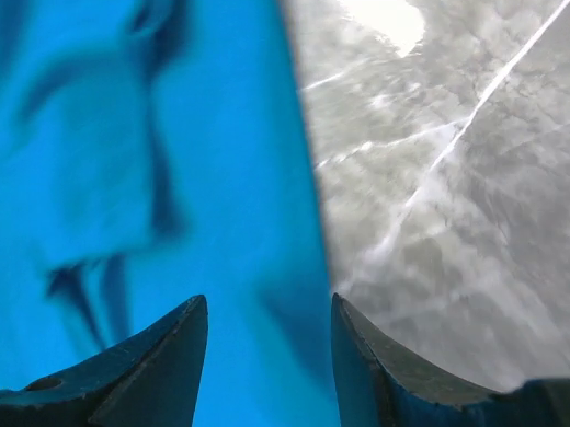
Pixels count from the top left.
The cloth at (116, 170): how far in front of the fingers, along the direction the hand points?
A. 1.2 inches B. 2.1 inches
B
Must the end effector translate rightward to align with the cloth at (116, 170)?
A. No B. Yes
A
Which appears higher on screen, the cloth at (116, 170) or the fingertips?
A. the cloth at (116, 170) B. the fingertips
A
